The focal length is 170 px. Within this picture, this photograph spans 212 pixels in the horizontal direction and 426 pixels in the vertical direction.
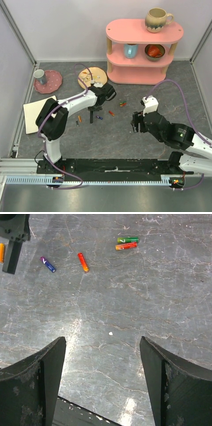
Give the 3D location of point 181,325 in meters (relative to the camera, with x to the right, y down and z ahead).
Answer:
(0.143, 0.010, 0.325)

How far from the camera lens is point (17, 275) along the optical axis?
1.240ft

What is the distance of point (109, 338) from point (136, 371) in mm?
79

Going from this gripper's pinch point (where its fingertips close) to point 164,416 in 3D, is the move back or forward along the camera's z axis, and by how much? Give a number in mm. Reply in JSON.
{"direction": "back", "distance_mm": 57}

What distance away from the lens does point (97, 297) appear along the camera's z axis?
0.351 m

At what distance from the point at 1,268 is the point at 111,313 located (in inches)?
10.74

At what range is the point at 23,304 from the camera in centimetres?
36.8

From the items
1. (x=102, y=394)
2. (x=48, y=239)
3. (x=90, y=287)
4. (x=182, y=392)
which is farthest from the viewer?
(x=48, y=239)

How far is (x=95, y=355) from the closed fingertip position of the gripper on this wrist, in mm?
194

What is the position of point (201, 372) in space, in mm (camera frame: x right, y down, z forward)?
(43, 23, 77)

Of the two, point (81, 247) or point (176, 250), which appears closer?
point (176, 250)

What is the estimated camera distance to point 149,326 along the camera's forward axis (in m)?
0.331

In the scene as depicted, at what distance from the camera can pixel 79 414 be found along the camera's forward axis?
32.4cm

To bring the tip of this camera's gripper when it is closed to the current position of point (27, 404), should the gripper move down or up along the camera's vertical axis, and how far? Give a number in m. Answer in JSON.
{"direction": "down", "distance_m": 0.019}

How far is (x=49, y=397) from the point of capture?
105 mm

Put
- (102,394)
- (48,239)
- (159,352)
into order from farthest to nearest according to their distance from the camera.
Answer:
(48,239) > (102,394) > (159,352)

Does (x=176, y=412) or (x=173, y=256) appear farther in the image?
(x=173, y=256)

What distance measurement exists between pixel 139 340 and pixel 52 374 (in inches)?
9.42

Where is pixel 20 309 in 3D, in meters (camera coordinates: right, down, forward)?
(-0.184, -0.022, 0.367)

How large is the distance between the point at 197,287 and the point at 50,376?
0.323 metres

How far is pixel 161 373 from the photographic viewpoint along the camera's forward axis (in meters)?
0.096

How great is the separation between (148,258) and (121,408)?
0.296m

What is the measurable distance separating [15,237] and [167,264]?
27.3cm

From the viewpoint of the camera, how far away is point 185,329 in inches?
12.72

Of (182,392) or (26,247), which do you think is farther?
(26,247)

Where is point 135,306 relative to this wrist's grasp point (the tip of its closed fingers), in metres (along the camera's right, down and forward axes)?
(0.060, -0.045, 0.190)

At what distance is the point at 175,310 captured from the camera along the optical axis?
12.98 inches
